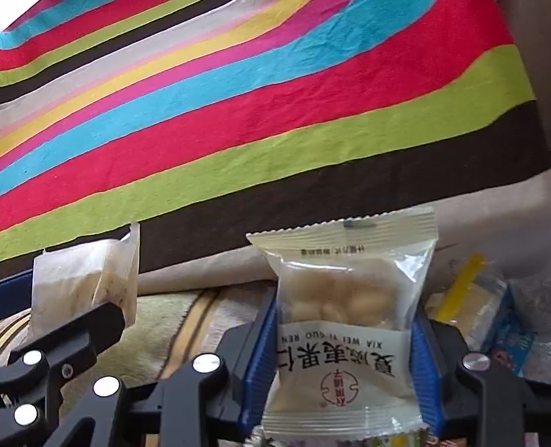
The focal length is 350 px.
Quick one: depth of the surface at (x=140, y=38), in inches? It's roughly 17.8 in from the lens.
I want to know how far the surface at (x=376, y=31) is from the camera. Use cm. The camera is 25.3 cm from the surface at (x=376, y=31).
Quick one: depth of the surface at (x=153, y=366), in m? 0.155 m or so.
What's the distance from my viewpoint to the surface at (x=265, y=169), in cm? The depth is 22.9 cm.
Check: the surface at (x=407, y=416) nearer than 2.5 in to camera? no
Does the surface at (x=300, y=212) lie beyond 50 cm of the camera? no
